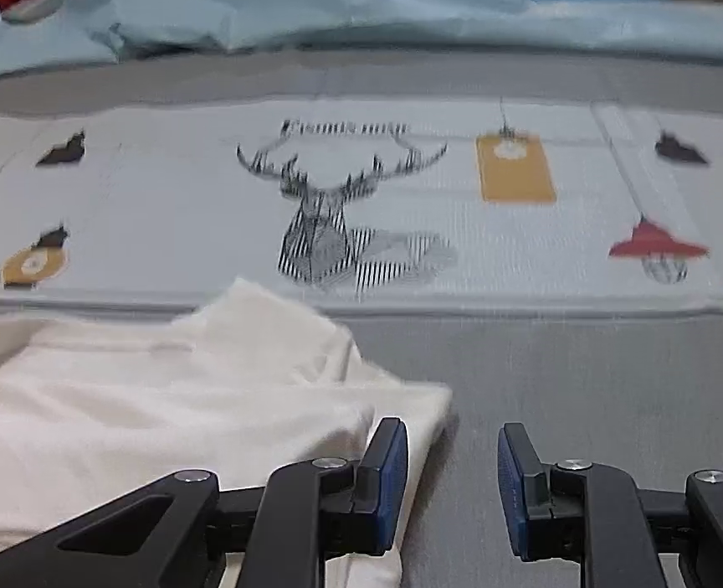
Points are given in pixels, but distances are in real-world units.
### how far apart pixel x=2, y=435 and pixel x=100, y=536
29.4 cm

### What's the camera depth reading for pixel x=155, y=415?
31.4 cm

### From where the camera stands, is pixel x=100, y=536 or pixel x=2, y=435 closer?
pixel x=100, y=536

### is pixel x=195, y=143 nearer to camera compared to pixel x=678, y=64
yes

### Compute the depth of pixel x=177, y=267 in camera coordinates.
44.3 cm

